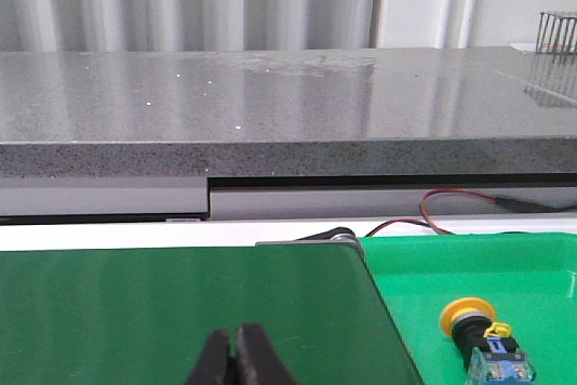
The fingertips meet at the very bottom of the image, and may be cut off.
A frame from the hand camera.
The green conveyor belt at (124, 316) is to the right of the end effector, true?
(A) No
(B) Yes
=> (A) No
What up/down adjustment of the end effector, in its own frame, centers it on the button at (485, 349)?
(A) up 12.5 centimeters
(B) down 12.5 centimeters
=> (B) down 12.5 centimeters
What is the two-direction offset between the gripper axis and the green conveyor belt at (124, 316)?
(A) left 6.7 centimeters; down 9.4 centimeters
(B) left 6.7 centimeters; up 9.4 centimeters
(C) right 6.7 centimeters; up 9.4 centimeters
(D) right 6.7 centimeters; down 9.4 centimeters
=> (A) left 6.7 centimeters; down 9.4 centimeters
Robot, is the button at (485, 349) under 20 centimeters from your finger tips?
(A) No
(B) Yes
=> (A) No
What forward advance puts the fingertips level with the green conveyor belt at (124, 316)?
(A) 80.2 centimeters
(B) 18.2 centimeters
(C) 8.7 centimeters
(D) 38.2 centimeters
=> (B) 18.2 centimeters
